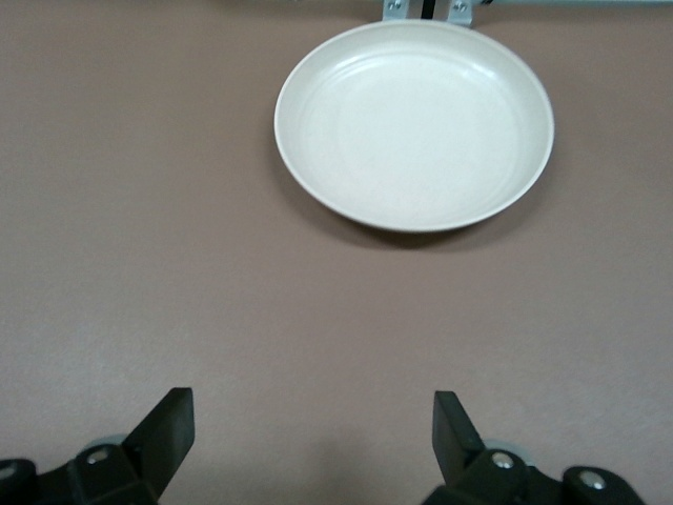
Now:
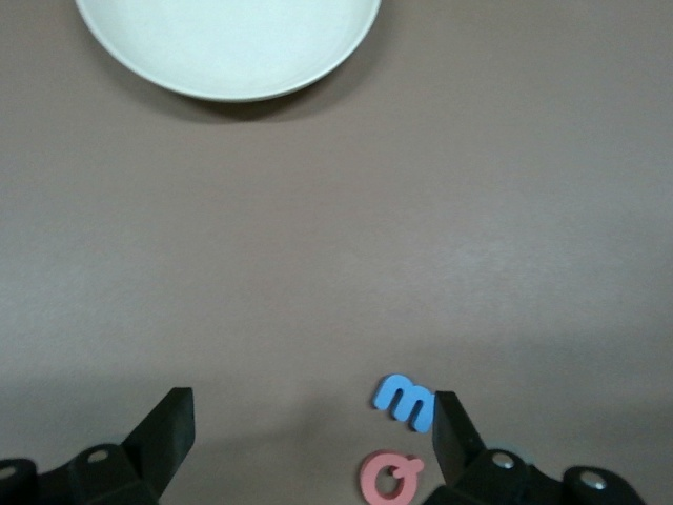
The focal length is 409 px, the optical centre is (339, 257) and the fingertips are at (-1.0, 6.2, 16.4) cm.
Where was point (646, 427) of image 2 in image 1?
out of view
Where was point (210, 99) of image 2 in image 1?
[374, 225]
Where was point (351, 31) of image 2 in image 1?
[516, 181]
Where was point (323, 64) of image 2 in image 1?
[489, 206]
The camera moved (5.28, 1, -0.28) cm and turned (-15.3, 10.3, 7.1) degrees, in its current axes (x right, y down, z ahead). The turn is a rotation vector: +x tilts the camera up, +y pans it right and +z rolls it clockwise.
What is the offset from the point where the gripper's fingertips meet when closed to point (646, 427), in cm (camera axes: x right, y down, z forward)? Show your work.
In image 1: out of view, so can't triangulate
Depth ≈ 26.1 cm
Right of the camera ≈ 19.8 cm
Down from the camera ≈ 11.0 cm
From the fingertips = (right, down, depth) - fingertips = (19.8, 11.0, 26.1) - (-1.0, 6.2, 16.4) = (20.8, 4.8, 9.7) cm
Between the fingers? no
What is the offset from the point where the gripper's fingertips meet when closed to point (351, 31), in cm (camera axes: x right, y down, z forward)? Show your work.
In image 1: (516, 181)
Lens distortion: small
Corrected for the turn = (516, 181) rotated by (15.3, -10.3, -7.1) degrees = (429, 49)
Parallax in x = 429 - 351 = 78 px
Pixels from centre = 429 - 339 = 90 px
Depth = (focal length * move right - pixels from centre * move ahead) / parallax = (409 * 5.28 - 90 * (-0.28)) / 78 = (2159.52 - (-25.2)) / 78 = 2184.72 / 78 = 28.0 cm
Right of the camera ≈ 0.8 cm
Down from the camera ≈ -15.6 cm
From the fingertips = (right, down, depth) - fingertips = (0.8, -15.6, 28.0) - (-1.0, 6.2, 16.4) = (1.8, -21.8, 11.6) cm
Between the fingers? no
